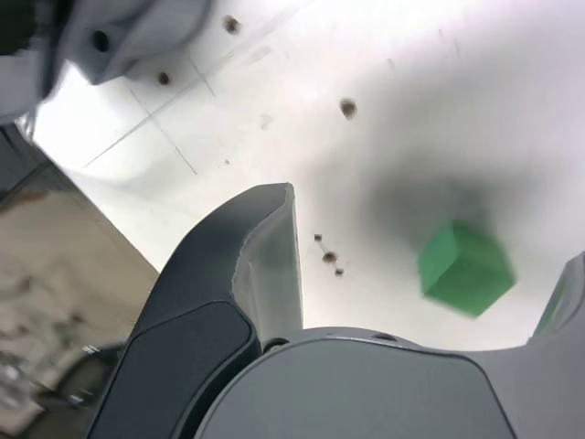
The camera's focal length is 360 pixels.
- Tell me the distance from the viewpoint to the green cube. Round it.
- 8 inches
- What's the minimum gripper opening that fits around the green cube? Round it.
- 2 inches
